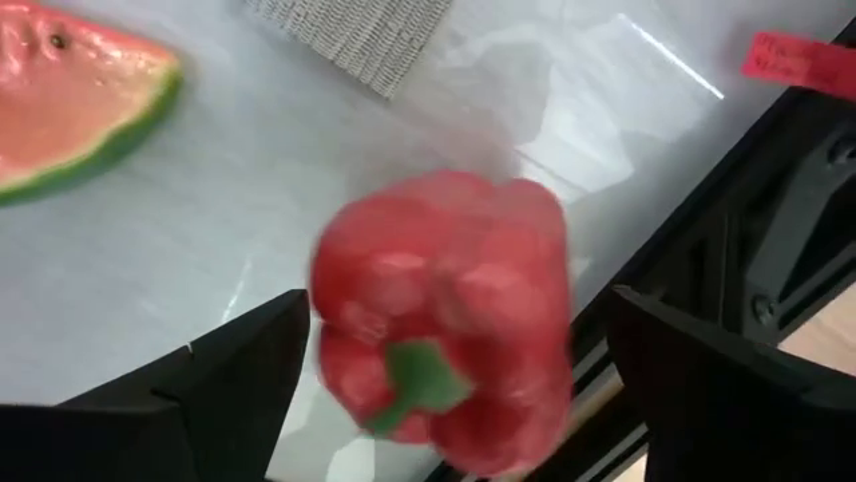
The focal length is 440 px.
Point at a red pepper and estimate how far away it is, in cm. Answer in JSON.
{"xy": [442, 315], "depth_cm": 9.7}
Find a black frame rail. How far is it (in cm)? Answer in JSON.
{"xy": [789, 255], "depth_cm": 14.5}
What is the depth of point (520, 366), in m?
0.096
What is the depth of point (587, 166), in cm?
15.5
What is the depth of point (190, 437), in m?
0.060
